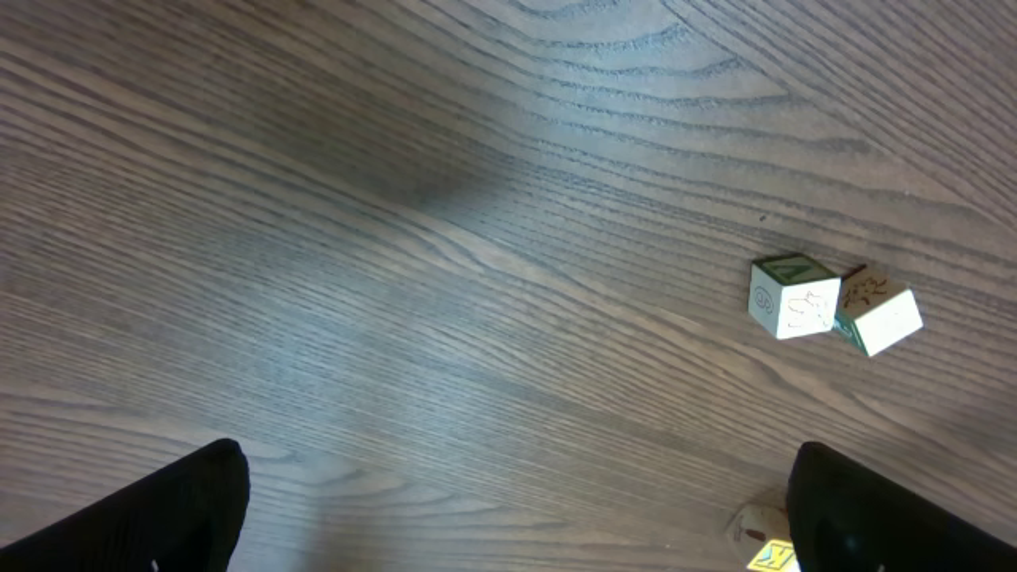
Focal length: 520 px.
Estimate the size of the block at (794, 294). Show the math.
Physical span ≈ 4.3 cm
Endpoints: (794, 255), (794, 336)
Apparent span = 336 − 255 = 81 px
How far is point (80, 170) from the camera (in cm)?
21.3
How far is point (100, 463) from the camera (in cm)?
28.0
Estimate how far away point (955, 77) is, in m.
0.239
